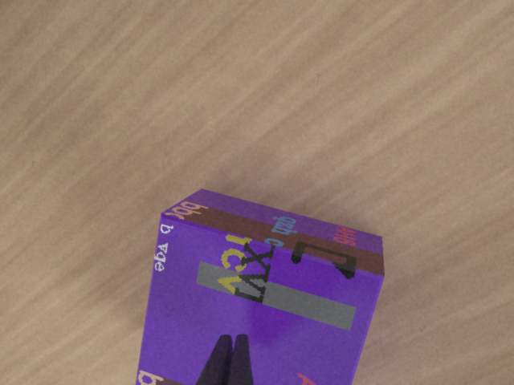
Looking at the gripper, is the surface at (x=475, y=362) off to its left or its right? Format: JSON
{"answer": "right"}
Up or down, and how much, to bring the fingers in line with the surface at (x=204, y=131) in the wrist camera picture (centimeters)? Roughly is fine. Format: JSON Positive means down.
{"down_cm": -5}
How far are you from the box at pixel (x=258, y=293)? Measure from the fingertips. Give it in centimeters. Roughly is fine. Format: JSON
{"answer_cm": 2}
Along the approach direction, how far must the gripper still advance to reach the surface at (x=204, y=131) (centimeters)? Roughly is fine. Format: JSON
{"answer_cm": 5}
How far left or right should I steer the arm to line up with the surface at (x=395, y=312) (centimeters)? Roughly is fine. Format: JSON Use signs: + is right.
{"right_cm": 5}
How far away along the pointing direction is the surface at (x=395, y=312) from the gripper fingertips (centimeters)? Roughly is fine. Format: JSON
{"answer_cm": 3}
